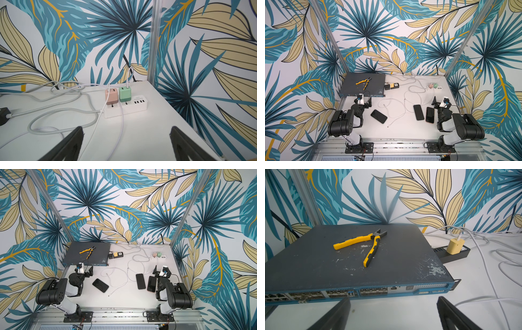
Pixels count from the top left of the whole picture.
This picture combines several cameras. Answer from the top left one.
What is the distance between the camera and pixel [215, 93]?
0.243 meters
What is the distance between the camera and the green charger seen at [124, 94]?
0.314 meters
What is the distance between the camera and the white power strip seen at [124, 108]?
0.309 meters
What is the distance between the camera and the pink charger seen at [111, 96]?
0.302 meters
